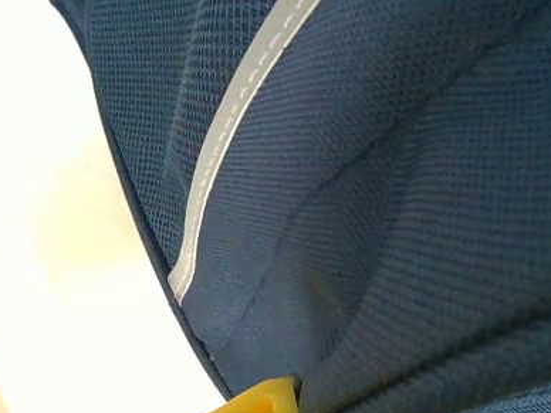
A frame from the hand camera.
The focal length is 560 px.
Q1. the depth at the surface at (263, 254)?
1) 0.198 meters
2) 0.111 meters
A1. 2

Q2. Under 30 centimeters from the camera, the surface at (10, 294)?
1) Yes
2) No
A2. 2

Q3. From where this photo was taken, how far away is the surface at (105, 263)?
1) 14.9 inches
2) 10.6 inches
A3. 1

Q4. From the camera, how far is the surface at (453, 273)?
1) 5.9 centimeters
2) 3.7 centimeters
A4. 1

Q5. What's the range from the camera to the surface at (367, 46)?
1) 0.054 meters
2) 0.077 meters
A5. 2

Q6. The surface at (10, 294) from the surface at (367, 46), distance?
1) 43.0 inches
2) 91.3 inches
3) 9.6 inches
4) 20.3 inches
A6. 4

